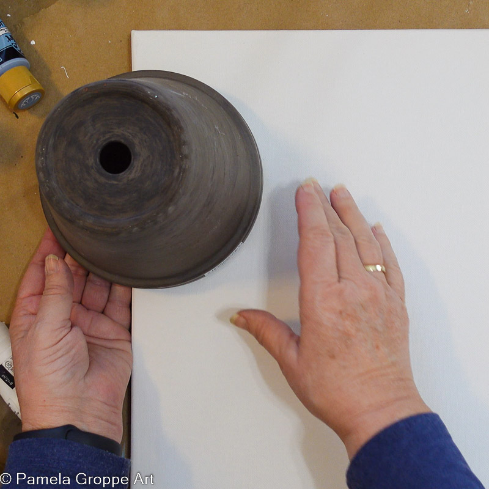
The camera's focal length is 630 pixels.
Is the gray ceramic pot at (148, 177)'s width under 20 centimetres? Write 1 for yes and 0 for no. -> 1
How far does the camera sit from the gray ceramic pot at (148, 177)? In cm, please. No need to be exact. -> Somewhere near 39 centimetres.
